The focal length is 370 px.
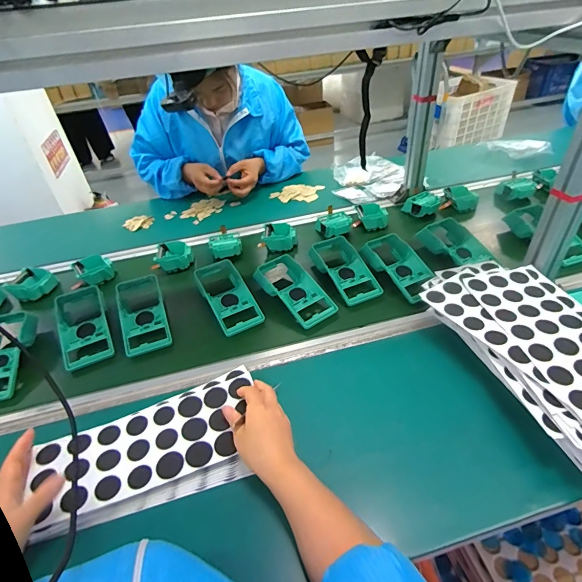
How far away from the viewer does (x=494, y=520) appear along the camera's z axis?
422mm

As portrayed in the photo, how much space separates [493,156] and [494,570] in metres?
1.161

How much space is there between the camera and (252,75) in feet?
3.613

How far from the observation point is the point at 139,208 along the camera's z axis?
1.129 meters

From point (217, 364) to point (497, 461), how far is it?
432 millimetres

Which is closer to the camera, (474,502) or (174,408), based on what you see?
(474,502)

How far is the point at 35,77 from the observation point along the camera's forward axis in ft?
1.124

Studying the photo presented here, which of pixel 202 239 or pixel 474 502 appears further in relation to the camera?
pixel 202 239

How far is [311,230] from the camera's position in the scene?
971 mm

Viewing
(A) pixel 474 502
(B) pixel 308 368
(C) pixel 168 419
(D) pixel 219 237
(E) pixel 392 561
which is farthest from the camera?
(D) pixel 219 237

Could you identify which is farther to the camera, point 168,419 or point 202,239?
point 202,239

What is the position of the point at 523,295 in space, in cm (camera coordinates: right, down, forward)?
(37.3, 0.7, 59.5)

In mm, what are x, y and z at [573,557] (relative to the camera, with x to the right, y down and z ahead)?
(520, 491, 681)

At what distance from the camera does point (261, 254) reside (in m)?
0.895

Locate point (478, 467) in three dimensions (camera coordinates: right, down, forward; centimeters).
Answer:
(24.1, 22.7, 47.5)

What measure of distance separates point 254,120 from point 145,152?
367 mm

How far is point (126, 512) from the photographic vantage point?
448mm

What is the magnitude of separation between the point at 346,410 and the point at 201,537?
9.76 inches

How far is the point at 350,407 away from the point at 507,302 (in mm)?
300

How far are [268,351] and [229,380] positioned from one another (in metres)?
0.102

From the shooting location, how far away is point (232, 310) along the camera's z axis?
2.340 feet

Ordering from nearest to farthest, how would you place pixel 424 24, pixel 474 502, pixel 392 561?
pixel 392 561, pixel 424 24, pixel 474 502

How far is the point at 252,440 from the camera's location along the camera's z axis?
0.449m
